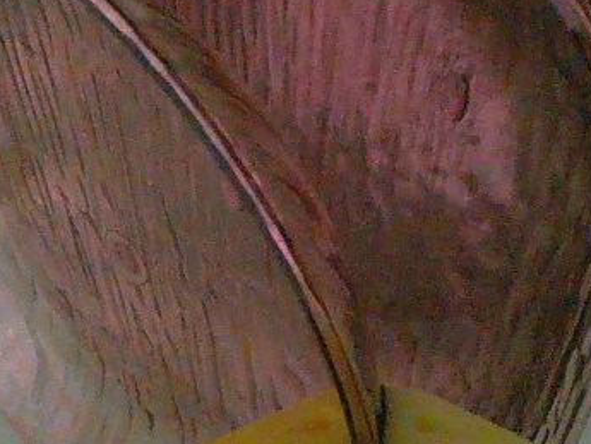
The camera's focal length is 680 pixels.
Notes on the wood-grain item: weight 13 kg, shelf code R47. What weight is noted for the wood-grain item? 13 kg
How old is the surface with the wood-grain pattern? The photo doesn't show how old it is, so I can't tell.
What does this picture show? It is a grainy close-up of brownish, pink-tinted surfaces with a wood-grain pattern, divided by a long curved edge, with something yellow at the bottom.
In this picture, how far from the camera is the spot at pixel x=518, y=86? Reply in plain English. Along the camera's viewing axis, the spot at pixel x=518, y=86 is 11.1cm out.
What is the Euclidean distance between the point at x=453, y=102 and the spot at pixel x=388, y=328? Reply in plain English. The distance of the point at x=453, y=102 from the spot at pixel x=388, y=328 is about 5.7cm.
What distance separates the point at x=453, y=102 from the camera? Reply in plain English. The picture puts the point at x=453, y=102 at a depth of 12.0cm.
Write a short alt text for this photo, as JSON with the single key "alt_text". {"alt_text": "Blurry close-up of a wood-grain surface crossed by a curved edge, with something yellow at the bottom"}
